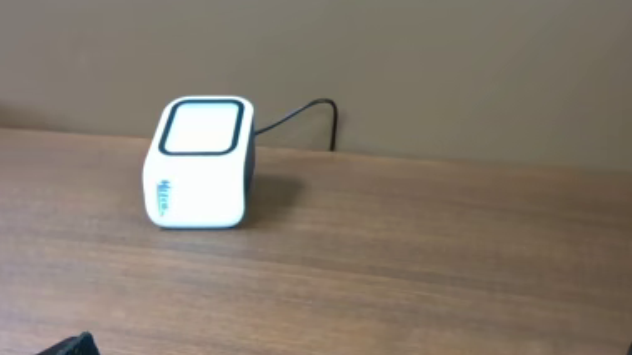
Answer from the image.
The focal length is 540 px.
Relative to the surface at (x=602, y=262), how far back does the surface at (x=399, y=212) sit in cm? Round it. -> 8 centimeters
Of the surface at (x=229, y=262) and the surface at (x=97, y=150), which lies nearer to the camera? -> the surface at (x=229, y=262)
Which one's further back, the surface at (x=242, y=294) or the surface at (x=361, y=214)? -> the surface at (x=361, y=214)
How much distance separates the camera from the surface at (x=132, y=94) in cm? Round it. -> 69 centimeters
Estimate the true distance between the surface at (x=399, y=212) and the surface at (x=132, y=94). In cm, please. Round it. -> 38 centimeters
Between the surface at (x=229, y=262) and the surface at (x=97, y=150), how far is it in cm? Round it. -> 31 centimeters
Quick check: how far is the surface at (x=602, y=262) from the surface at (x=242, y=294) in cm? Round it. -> 30 centimeters
